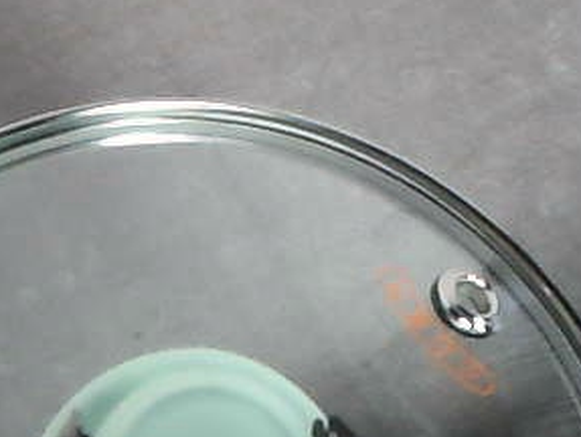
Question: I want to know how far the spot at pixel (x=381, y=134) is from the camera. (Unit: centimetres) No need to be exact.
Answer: 45 cm

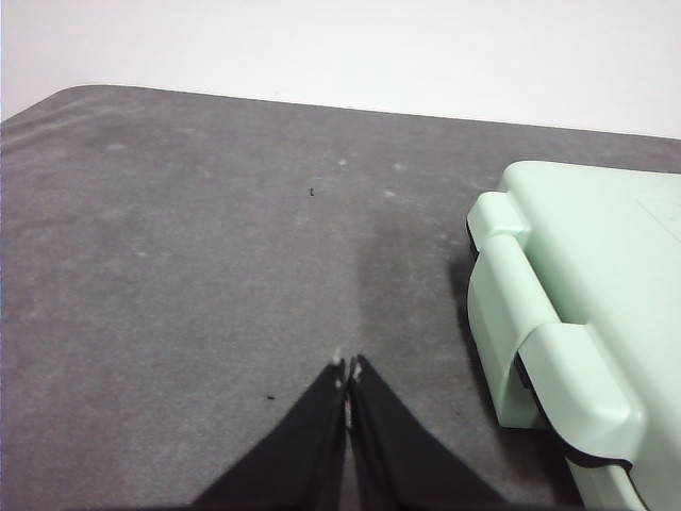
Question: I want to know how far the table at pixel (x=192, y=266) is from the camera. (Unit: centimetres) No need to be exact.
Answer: 34 cm

